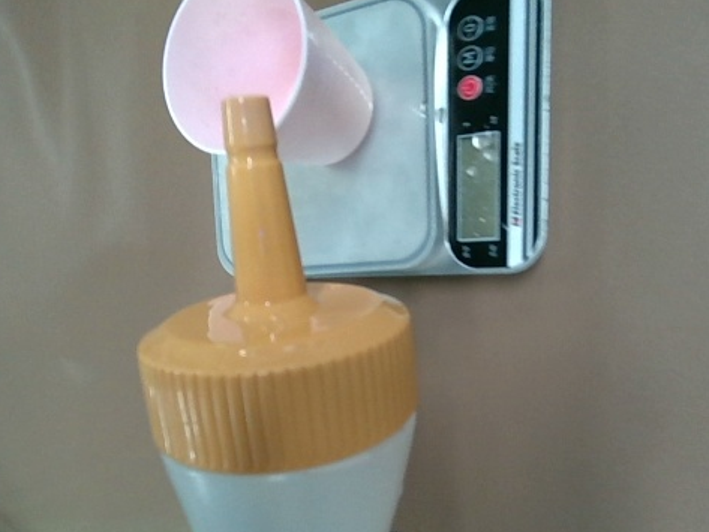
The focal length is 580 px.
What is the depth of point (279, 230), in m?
0.10
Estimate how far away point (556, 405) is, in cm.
31.8
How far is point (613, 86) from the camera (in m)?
0.29
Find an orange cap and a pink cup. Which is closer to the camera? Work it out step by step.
Orange cap: pixel (284, 373), depth: about 9.3 cm
Pink cup: pixel (237, 42), depth: about 25.9 cm
Comparison: 9.3 < 25.9
Closer to the camera: orange cap
